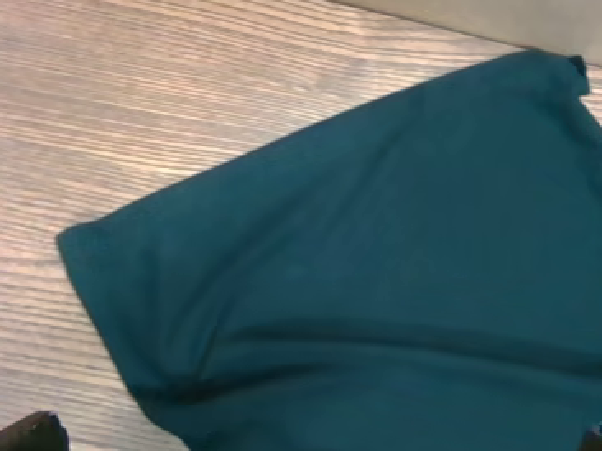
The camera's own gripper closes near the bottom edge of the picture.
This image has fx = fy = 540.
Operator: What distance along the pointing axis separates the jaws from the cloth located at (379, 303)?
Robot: 10.9 in
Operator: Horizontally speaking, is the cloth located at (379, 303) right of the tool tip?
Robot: yep
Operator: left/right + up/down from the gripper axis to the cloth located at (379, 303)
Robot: right: 1.6 in, down: 5.5 in
